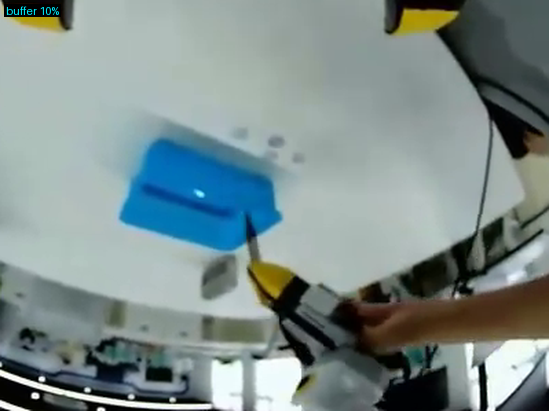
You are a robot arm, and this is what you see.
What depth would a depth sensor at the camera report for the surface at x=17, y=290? Approx. 156.4 centimeters
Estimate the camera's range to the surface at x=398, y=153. Approx. 33.9 centimeters
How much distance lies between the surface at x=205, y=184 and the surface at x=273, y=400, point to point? Approx. 486.1 centimeters
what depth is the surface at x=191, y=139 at Approx. 29.0 centimeters
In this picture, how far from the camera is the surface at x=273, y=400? Approx. 395.7 centimeters
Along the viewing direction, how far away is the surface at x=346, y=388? Approx. 20.8 centimeters
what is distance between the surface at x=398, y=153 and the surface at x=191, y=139 Approx. 24.8 centimeters
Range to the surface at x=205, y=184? Approx. 29.3 centimeters
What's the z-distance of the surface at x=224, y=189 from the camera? Approx. 30.9 centimeters
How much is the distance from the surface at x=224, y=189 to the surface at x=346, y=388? Approx. 23.3 centimeters
